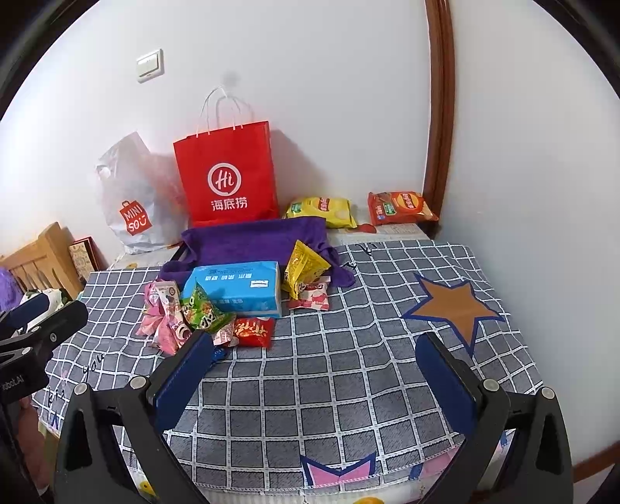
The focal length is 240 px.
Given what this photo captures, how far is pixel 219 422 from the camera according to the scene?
218 millimetres

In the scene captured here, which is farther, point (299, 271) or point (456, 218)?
point (456, 218)

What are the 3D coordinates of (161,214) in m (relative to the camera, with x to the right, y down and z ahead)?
(-0.393, -0.126, 0.509)

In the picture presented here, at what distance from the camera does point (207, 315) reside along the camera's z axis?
28.8 cm

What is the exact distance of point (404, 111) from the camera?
21.07 inches

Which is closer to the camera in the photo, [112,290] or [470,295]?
[470,295]

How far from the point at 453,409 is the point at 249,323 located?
0.982 ft

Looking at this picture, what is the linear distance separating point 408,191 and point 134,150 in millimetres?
762

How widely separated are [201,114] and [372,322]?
63.5 centimetres

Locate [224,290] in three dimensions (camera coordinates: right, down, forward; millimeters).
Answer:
(-135, 40, 334)

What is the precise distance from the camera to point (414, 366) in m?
0.270

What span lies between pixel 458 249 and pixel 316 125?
480 millimetres

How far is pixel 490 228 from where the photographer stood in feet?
1.477

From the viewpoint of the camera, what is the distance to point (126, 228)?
0.498m

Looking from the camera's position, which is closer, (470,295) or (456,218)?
(470,295)

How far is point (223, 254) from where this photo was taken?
51.9cm

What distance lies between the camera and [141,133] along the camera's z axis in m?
0.474

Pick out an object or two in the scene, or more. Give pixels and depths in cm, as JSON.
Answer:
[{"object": "checked counter", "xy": [349, 368], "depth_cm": 27.8}]
